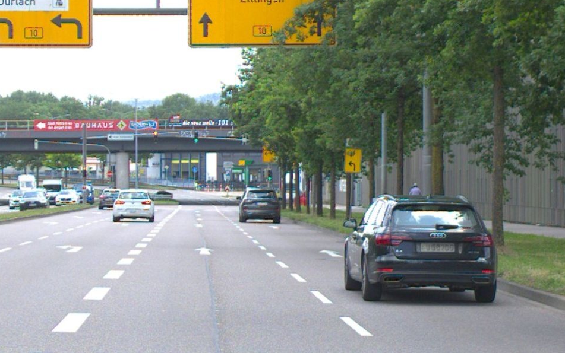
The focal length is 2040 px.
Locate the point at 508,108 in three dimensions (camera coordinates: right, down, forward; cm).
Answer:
(502, -149, 4551)

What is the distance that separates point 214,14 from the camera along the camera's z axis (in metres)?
54.6

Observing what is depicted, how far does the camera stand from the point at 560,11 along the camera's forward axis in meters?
33.9

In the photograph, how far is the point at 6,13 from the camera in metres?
54.4

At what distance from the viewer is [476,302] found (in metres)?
27.6

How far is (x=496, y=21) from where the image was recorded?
39.5 m

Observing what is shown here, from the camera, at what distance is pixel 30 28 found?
54561mm

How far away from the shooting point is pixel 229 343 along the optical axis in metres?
19.5

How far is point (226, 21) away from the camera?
2144 inches

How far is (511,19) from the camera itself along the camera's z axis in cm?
3436

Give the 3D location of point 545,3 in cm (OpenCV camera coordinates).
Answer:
(405, -266, 3166)
